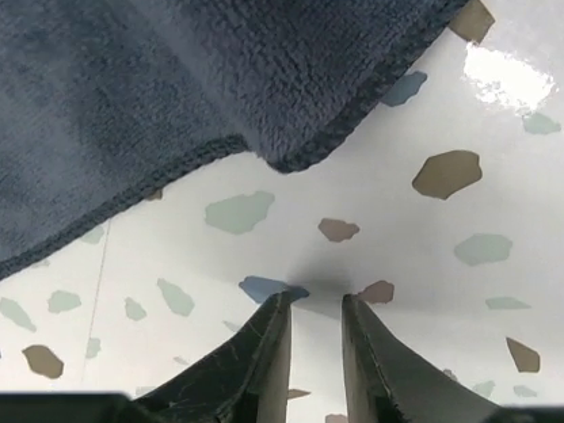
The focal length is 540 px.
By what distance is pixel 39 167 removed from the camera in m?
0.139

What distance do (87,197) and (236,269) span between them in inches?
1.71

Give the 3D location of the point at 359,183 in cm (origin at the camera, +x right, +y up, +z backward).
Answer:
(1.9, 0.7, -12.8)

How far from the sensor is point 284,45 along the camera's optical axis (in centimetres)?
9.4

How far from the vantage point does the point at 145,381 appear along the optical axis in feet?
0.628

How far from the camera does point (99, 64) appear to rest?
0.119 m

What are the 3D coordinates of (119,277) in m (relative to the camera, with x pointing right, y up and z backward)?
(-0.048, -0.020, -0.161)

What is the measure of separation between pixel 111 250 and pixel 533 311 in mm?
120

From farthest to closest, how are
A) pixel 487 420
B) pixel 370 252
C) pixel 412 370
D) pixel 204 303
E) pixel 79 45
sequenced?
pixel 204 303 → pixel 370 252 → pixel 79 45 → pixel 412 370 → pixel 487 420

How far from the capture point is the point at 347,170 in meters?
0.126

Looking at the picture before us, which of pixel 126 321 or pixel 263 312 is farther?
pixel 126 321

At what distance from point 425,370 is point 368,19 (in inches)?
2.52

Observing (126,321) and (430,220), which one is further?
(126,321)

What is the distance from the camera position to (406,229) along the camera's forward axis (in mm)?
133

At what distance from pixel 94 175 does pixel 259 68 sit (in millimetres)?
63

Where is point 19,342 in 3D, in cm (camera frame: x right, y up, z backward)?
(-9.1, -4.6, -18.9)

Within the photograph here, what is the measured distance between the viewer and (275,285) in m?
0.152

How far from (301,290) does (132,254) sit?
0.162 ft

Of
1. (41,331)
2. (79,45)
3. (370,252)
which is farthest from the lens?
(41,331)

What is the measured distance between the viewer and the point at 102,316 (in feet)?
0.567

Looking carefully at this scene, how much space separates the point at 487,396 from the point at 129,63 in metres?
0.144

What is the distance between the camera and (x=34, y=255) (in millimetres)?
159

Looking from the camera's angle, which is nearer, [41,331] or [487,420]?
[487,420]
